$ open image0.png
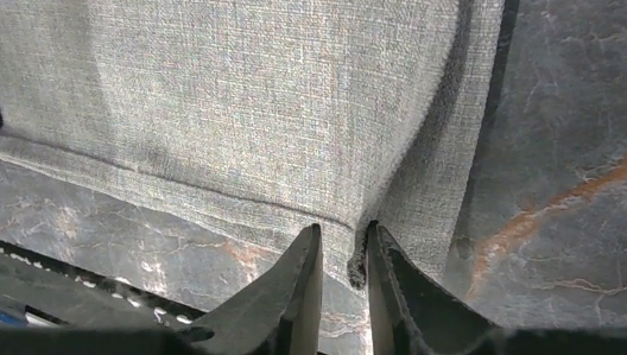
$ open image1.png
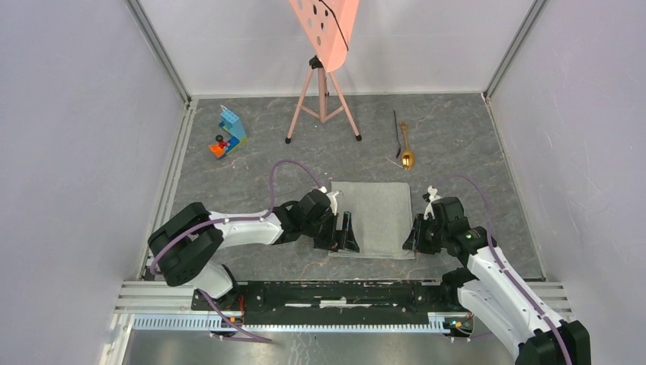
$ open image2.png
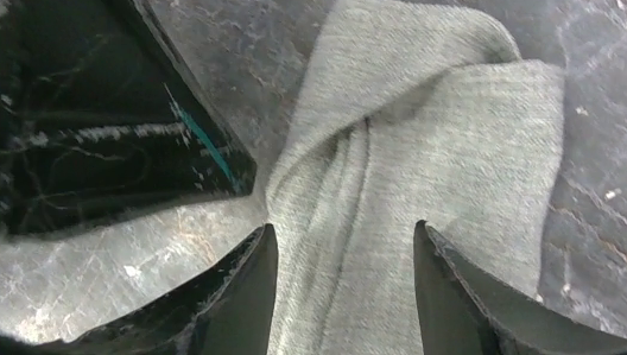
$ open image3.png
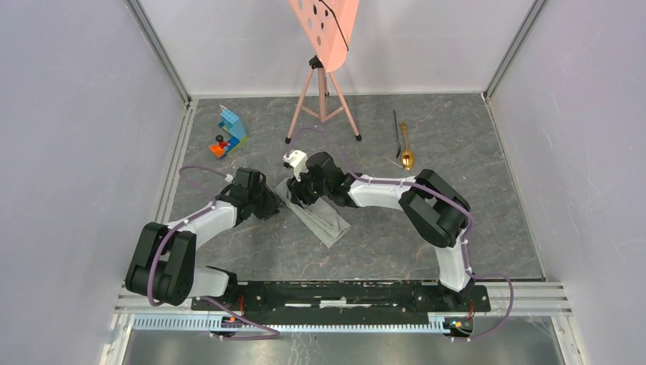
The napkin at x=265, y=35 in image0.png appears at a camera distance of 164 millimeters.
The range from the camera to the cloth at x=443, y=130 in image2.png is 163 millimeters.
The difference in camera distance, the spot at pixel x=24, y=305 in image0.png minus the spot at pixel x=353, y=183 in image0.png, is 166 millimeters.
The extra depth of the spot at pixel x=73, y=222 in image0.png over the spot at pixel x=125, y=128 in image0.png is 55 millimeters.
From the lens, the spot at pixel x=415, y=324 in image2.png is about 166 millimeters away.
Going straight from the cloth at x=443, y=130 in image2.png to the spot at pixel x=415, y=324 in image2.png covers 64 millimeters.
